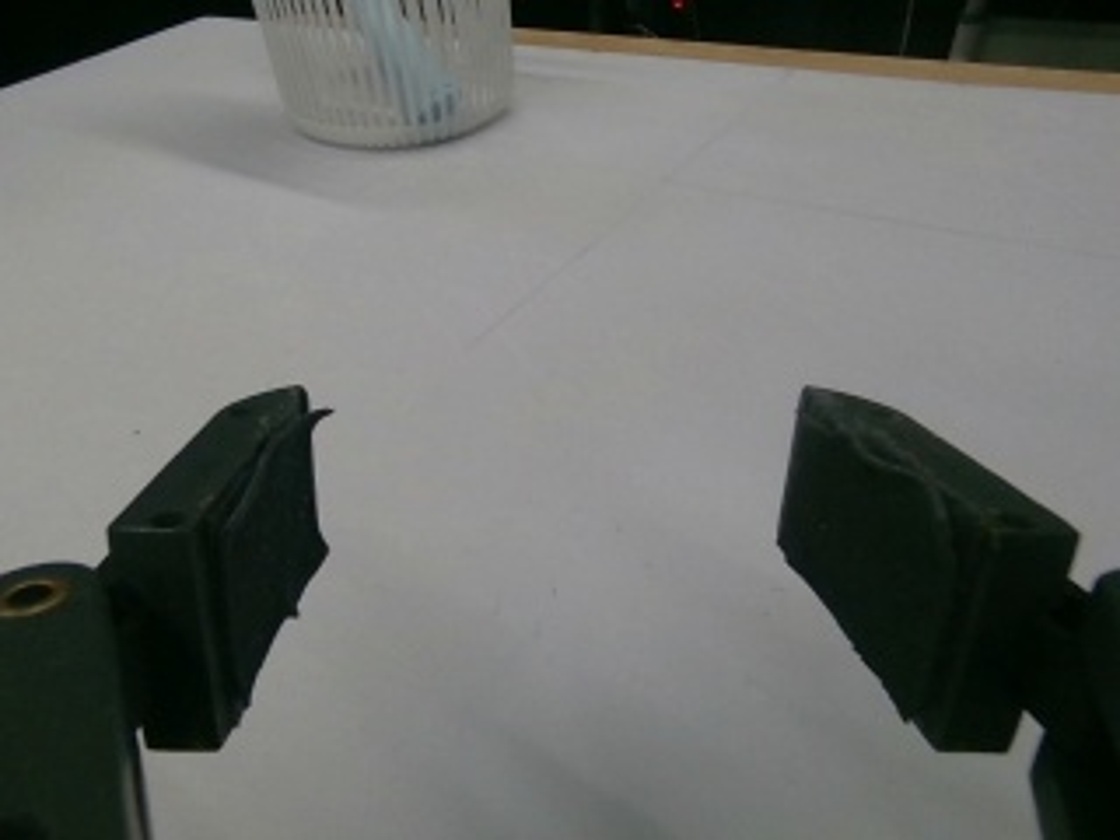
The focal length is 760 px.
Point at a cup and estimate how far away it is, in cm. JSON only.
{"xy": [386, 68], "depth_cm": 33.3}
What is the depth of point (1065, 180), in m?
0.273
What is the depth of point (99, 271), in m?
0.303
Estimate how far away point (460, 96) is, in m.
0.361
